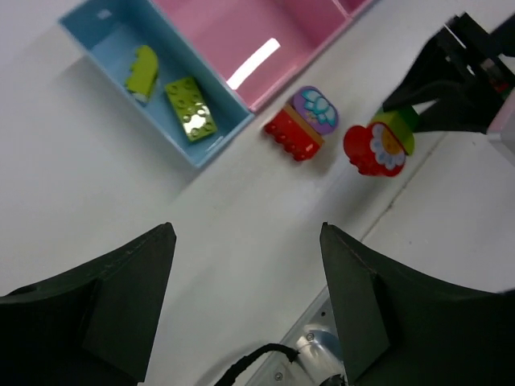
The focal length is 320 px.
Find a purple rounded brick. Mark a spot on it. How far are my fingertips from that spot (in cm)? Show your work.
Where the fingertips would meet: pixel (246, 232), depth: about 14.9 cm
Purple rounded brick: pixel (310, 104), depth: about 35.8 cm
Ahead = object depth - fingertip depth = 35.8 - 14.9 = 20.9 cm
Right of the fingertips: about 6.3 cm
Down from the fingertips: about -12.0 cm
Distance = sqrt(ahead^2 + right^2 + down^2) = sqrt(20.9^2 + 6.3^2 + (-12.0)^2) = 24.9 cm
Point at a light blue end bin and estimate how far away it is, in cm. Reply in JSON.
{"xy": [109, 28], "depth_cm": 31.6}
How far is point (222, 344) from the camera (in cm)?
36.5
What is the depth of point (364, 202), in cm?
41.2
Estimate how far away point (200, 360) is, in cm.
35.8
